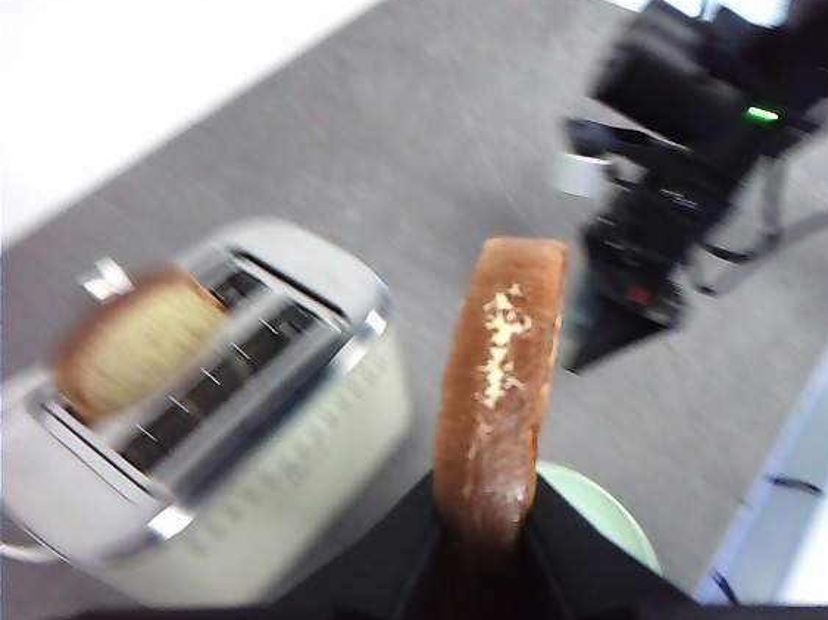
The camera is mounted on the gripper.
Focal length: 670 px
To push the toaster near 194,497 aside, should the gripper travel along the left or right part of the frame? left
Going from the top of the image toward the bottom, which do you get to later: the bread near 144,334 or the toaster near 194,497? the toaster
